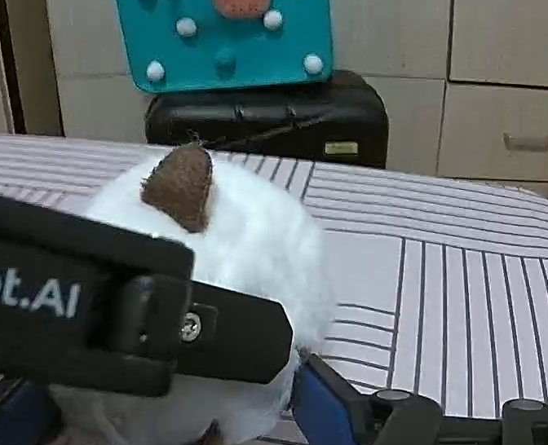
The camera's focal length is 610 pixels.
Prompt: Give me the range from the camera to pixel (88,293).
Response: 6.5 centimeters

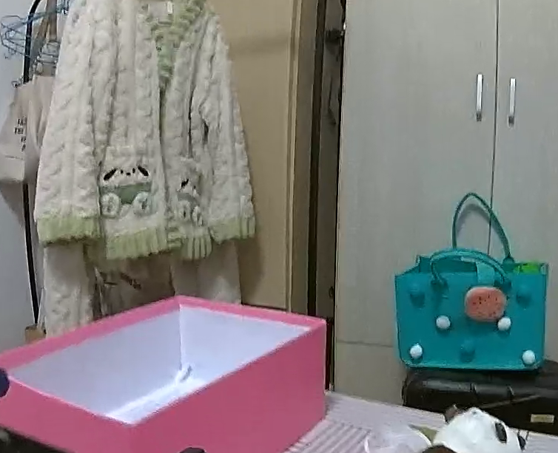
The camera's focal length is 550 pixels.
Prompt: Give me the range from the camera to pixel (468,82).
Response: 112.2 centimeters

